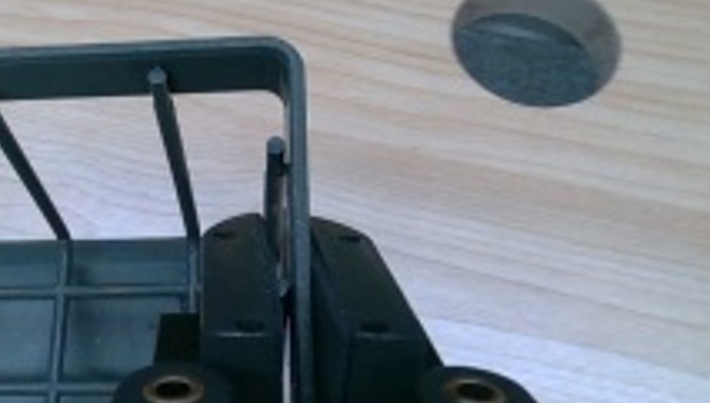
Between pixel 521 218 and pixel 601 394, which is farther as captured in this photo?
pixel 521 218

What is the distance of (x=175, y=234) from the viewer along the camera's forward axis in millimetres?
200

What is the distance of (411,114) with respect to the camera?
223 millimetres

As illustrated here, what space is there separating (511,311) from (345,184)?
5.6 cm

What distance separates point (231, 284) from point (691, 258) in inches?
6.33

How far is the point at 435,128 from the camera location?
8.74 inches

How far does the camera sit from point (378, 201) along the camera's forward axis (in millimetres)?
209

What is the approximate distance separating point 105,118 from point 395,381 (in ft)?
0.537

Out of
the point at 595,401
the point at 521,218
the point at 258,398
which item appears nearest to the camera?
the point at 258,398

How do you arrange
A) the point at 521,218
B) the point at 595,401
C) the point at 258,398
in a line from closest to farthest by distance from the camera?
1. the point at 258,398
2. the point at 595,401
3. the point at 521,218

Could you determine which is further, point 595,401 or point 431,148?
point 431,148

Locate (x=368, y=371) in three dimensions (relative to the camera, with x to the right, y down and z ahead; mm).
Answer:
(1, 18, 77)

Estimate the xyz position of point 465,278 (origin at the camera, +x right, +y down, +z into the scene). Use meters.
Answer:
(0.028, 0.021, 0.201)

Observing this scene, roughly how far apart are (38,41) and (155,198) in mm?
71

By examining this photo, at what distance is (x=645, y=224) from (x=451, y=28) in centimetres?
8.2

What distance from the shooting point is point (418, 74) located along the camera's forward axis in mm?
230

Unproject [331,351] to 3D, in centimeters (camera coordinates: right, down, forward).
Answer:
(-0.3, 1.7, 8.1)

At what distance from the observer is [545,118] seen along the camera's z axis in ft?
0.743

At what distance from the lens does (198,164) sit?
0.211m

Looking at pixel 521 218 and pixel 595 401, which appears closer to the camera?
pixel 595 401

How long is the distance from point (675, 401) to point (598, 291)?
32 mm

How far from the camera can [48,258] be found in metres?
0.179

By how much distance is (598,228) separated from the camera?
0.212 m
